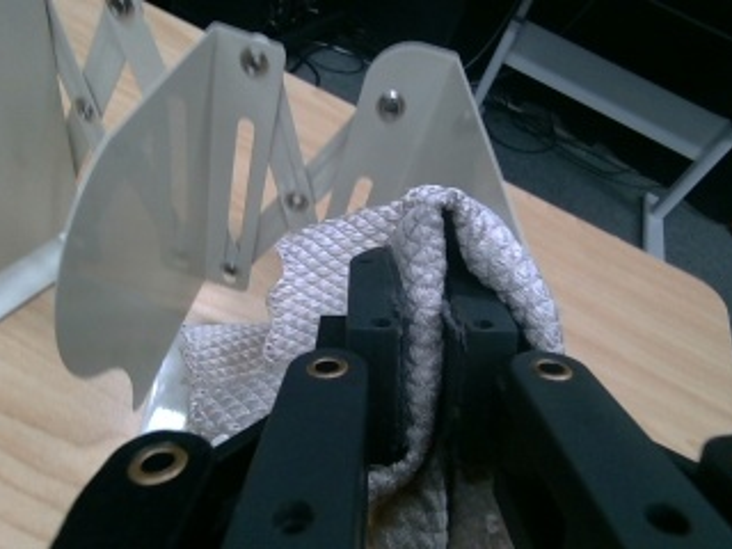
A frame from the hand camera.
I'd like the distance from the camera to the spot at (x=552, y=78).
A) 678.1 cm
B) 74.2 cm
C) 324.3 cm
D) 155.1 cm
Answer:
D)
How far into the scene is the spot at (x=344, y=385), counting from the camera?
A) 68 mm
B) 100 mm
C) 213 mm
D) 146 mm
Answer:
A)
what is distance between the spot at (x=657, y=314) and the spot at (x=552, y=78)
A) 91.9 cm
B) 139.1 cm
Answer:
B)
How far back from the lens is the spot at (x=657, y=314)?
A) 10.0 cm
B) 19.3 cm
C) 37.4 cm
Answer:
C)
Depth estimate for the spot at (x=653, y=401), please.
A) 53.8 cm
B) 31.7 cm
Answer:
B)
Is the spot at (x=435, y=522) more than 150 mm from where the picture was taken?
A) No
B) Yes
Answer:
A)
